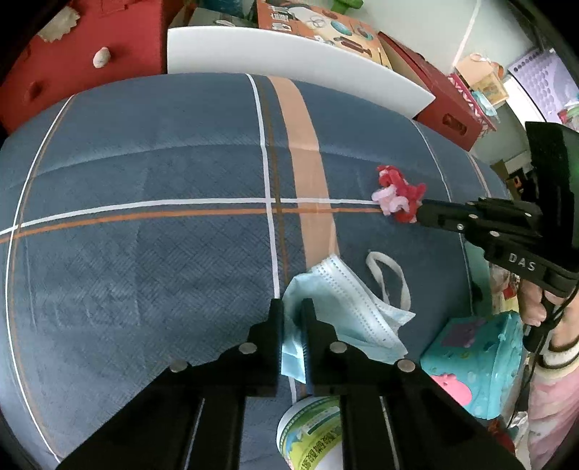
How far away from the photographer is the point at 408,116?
0.30 metres

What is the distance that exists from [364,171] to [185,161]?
0.461ft

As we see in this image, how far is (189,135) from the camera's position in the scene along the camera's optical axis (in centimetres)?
12.8

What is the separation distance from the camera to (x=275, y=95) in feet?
0.55

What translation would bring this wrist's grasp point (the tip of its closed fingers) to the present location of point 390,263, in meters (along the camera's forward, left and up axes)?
(0.025, -0.077, 0.024)

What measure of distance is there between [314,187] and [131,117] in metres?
0.15

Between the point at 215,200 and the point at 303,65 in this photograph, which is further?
the point at 303,65

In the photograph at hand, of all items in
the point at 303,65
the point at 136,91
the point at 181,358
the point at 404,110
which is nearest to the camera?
the point at 181,358

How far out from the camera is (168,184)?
116 millimetres

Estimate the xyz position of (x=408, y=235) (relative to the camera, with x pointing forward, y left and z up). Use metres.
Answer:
(0.174, -0.104, 0.012)

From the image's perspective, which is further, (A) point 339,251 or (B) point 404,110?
(B) point 404,110

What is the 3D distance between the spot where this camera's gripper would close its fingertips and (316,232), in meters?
0.05

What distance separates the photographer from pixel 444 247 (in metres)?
0.19

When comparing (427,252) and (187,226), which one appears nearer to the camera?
(187,226)

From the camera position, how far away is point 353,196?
0.530 feet

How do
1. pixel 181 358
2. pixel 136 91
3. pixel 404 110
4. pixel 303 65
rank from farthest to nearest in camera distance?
1. pixel 404 110
2. pixel 303 65
3. pixel 136 91
4. pixel 181 358

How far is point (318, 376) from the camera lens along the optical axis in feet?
0.21

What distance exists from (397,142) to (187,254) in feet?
0.79

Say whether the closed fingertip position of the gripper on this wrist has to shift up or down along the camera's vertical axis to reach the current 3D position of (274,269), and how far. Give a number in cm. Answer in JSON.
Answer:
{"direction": "up", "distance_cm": 2.3}

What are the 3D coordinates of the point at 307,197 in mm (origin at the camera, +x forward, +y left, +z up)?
(146, -13, 34)

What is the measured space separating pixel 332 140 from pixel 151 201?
5.79 inches

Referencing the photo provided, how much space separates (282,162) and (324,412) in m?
0.16

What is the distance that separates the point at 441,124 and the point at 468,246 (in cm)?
35.4

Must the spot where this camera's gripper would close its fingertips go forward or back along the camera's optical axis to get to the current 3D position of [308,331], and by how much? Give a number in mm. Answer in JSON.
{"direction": "back", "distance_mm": 40}

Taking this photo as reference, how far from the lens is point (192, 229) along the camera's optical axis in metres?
0.12

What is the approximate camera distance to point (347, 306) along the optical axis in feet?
0.41

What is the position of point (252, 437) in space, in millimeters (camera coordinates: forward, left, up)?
(98, 22, -115)
